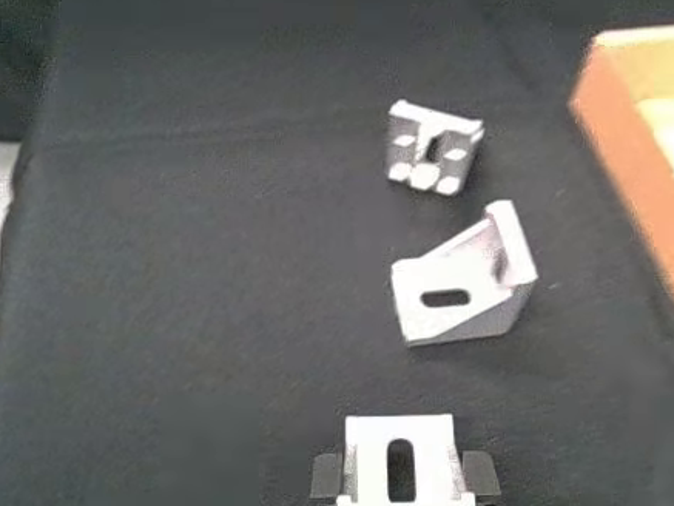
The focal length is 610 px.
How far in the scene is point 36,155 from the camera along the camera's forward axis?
0.939 feet

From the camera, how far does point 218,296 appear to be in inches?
9.60

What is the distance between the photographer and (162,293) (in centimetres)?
24.5

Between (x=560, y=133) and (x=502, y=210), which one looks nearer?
(x=502, y=210)

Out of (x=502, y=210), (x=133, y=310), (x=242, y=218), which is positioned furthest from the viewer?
(x=242, y=218)

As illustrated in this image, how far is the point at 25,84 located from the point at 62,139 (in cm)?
91.8

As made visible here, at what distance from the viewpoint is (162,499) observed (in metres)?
0.200

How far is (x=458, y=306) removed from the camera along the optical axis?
0.238 metres

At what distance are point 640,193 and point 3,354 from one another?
0.877 ft

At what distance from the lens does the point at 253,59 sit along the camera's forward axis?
326 mm

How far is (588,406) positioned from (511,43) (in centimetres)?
21.2

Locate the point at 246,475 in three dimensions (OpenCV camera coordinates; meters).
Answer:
(-0.031, 0.076, 0.205)

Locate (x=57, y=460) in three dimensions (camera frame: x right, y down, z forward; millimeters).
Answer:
(-96, 71, 208)

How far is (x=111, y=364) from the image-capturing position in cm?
22.7

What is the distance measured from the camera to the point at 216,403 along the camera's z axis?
21.9 centimetres

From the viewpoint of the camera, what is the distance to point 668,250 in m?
0.246

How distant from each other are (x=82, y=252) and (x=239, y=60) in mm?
134

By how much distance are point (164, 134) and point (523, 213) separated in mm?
172

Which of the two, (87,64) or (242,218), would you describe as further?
(87,64)

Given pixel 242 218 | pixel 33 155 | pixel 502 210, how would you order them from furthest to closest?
1. pixel 33 155
2. pixel 242 218
3. pixel 502 210

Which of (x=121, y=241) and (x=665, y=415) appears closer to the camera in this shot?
(x=665, y=415)

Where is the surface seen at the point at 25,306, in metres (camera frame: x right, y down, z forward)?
(-0.122, 0.021, 0.241)

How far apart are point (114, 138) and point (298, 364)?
0.147 meters
